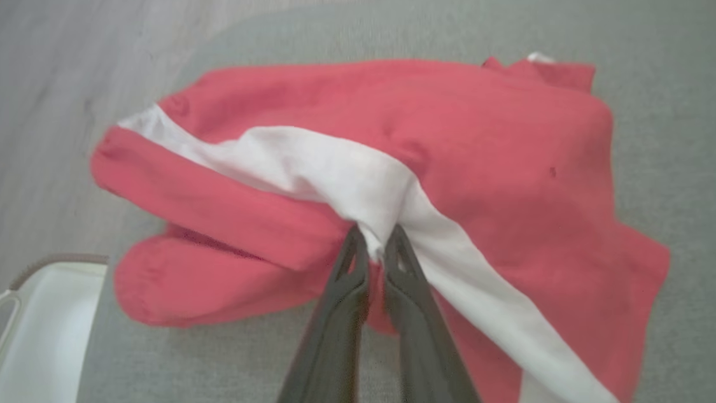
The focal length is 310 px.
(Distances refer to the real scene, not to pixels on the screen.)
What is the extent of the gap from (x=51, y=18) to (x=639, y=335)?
1.497 meters

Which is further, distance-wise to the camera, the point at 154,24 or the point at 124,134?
the point at 154,24

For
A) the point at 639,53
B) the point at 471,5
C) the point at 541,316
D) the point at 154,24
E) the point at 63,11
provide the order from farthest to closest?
the point at 63,11 > the point at 154,24 > the point at 471,5 > the point at 639,53 > the point at 541,316

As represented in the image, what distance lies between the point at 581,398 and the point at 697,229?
3.99 inches

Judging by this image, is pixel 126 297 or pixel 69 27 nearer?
pixel 126 297

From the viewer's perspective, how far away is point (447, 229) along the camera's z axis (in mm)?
102

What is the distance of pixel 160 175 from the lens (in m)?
0.144

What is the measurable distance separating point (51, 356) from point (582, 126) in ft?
2.103

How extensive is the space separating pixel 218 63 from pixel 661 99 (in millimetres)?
289

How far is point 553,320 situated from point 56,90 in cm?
116.4

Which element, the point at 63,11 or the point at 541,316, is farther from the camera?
the point at 63,11

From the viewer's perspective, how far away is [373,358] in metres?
0.132

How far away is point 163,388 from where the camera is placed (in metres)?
0.149

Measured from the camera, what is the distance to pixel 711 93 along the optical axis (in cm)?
15.2

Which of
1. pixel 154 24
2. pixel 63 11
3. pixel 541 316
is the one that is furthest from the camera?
pixel 63 11

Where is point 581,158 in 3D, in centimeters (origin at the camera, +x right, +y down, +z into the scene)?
(8.0, -1.5, 10.7)

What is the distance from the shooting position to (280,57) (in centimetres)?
22.4

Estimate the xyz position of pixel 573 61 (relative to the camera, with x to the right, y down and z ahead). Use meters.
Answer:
(0.128, -0.084, 0.176)

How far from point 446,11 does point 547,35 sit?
0.070 m

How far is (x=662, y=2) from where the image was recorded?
0.189m

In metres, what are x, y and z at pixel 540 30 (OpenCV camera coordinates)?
(0.118, -0.110, 0.192)

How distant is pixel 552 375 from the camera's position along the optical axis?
0.095 metres

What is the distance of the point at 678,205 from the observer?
0.432 ft
